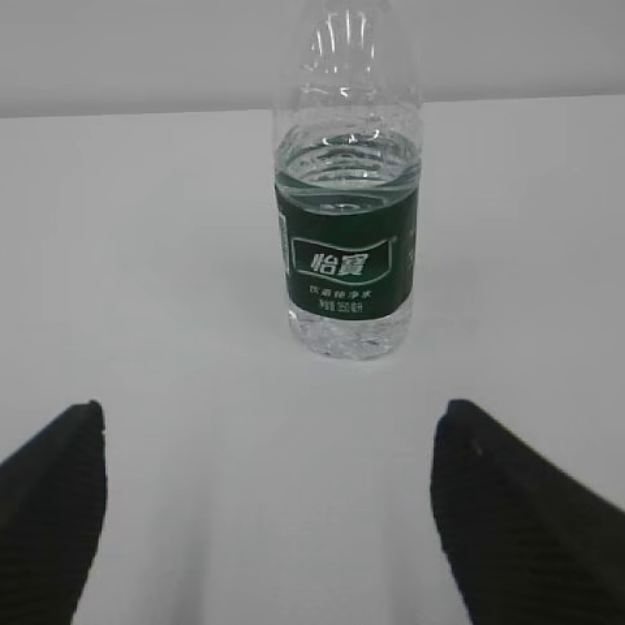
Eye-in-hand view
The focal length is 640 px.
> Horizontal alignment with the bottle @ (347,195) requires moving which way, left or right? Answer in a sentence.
For alignment with the bottle @ (347,195), the direction of travel is right.
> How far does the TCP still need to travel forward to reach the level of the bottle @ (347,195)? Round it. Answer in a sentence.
The along-axis distance from the fingertips to the bottle @ (347,195) works out to 0.14 m.
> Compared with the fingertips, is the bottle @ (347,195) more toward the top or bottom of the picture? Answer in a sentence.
The bottle @ (347,195) is nearer the top of the picture than the fingertips.
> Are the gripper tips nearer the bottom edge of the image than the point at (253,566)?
No.
